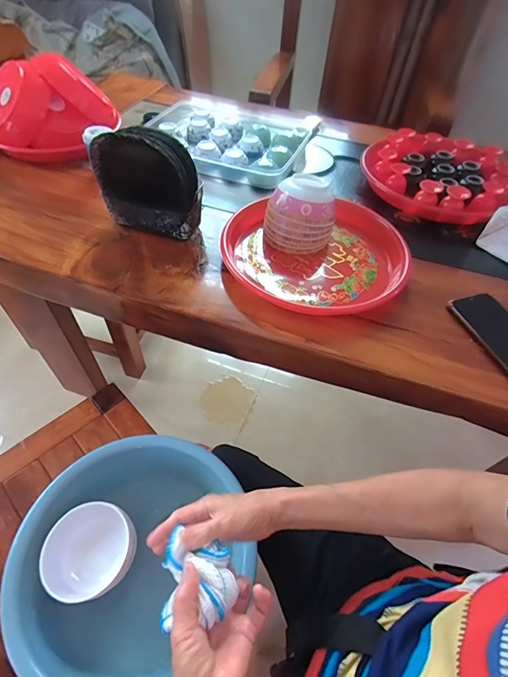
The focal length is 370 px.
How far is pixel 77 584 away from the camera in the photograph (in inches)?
19.39

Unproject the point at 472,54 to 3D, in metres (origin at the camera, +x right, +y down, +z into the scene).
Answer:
(1.027, -1.334, 1.728)

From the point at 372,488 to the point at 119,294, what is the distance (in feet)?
1.386

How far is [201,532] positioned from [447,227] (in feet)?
2.199

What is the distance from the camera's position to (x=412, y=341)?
510mm

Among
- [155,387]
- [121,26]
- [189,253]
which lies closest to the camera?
[189,253]

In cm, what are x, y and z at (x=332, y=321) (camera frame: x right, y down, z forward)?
(11.0, -2.3, 51.1)

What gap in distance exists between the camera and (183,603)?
0.333 m

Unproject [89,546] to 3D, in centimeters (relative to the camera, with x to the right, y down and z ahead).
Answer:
(-23.5, 29.7, 52.5)

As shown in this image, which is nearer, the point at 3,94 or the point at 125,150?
the point at 125,150

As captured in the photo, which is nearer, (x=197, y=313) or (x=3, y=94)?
(x=197, y=313)

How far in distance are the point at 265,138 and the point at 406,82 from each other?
1317mm

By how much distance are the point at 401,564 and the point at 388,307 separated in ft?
1.186

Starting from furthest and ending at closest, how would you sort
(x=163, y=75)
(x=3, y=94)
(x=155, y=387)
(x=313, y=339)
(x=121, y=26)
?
(x=163, y=75), (x=121, y=26), (x=155, y=387), (x=3, y=94), (x=313, y=339)

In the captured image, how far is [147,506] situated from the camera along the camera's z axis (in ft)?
1.923

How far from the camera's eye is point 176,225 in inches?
23.11

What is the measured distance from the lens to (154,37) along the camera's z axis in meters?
1.718

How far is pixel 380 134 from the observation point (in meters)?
0.899

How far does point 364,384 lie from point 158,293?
0.323 meters

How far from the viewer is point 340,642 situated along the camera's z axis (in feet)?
1.158

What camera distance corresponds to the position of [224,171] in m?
0.760

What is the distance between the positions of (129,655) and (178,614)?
245mm

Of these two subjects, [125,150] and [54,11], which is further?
[54,11]
